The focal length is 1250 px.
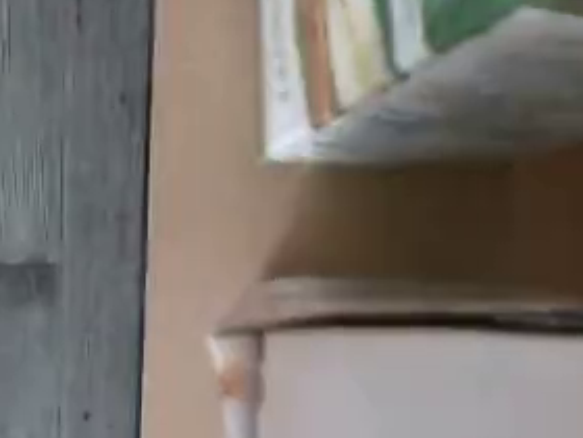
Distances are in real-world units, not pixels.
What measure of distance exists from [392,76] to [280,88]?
0.106m

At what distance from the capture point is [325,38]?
0.708 feet

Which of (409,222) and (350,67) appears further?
(409,222)

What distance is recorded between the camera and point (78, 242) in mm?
392

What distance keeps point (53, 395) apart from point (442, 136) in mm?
192

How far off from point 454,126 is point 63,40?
0.203 metres

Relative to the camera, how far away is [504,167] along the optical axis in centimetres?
32.6

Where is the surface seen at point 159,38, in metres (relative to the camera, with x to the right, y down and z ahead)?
(-0.034, -0.046, 0.320)

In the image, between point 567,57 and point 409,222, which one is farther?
point 409,222

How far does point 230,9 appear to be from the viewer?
321mm

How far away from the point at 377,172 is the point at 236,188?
1.44 inches

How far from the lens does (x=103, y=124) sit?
394 mm

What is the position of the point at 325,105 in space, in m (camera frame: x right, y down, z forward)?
(0.006, -0.020, 0.223)

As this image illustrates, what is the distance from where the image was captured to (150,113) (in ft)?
1.049

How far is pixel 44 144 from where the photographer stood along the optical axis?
15.45 inches

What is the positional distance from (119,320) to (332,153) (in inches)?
5.16

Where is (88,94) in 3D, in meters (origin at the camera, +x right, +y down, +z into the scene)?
(-0.065, -0.039, 0.395)

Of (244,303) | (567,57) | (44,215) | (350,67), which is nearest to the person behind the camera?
(567,57)

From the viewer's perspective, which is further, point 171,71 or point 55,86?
point 55,86

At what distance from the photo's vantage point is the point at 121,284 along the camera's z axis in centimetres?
39.3

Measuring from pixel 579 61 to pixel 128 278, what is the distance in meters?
0.261

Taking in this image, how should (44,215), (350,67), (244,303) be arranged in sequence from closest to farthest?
1. (350,67)
2. (244,303)
3. (44,215)

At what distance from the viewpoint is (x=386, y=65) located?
0.174 metres
